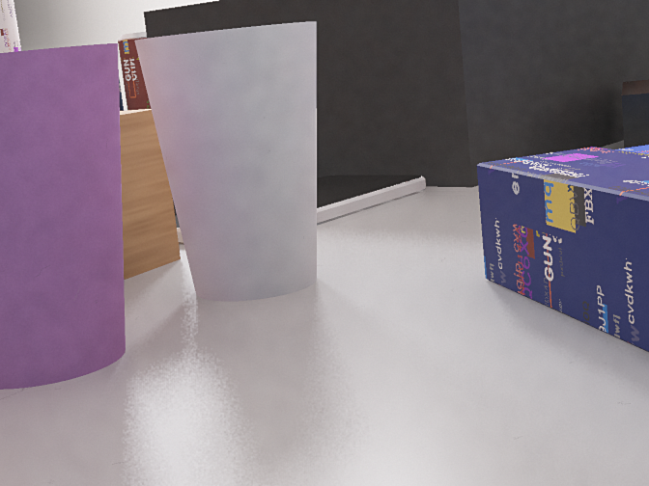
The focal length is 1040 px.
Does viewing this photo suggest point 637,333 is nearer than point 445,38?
Yes

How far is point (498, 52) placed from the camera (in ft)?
1.924

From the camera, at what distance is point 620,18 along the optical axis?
697 millimetres

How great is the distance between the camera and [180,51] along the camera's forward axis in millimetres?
347

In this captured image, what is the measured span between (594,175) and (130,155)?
0.668 feet

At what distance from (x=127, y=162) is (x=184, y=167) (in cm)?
7.4

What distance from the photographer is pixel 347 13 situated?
605 millimetres

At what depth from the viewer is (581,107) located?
2.174 feet

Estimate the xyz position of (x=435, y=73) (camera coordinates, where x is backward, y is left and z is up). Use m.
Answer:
(-0.573, -0.061, 0.093)

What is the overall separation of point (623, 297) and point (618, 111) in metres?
0.454

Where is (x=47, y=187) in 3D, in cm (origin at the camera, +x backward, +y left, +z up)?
(-28.2, 7.5, 1.5)

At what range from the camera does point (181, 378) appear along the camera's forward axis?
289 millimetres

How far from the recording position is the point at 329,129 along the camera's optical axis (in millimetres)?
632

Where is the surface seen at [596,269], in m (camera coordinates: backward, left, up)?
(-0.287, -0.075, -0.007)

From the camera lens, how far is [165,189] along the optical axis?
448mm

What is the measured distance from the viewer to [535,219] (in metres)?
0.318

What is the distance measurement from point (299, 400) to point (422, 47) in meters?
0.353

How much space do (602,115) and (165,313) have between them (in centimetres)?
41.4

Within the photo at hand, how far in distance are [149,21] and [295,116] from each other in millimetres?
392
